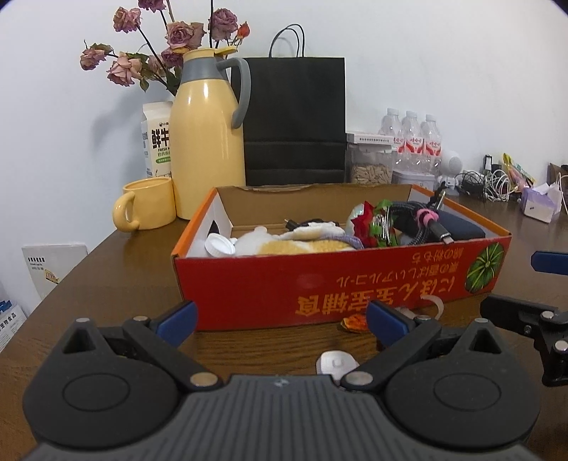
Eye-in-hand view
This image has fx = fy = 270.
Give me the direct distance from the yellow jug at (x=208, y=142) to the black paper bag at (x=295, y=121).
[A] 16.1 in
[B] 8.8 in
B
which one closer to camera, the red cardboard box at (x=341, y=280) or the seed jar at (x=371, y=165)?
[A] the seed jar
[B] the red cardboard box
B
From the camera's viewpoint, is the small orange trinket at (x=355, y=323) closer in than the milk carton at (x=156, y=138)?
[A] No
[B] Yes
B
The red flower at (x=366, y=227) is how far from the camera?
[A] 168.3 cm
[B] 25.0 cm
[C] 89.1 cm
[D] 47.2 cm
B
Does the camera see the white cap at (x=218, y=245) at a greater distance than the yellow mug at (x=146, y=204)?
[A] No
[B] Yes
A
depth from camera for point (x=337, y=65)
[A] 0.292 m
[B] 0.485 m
B
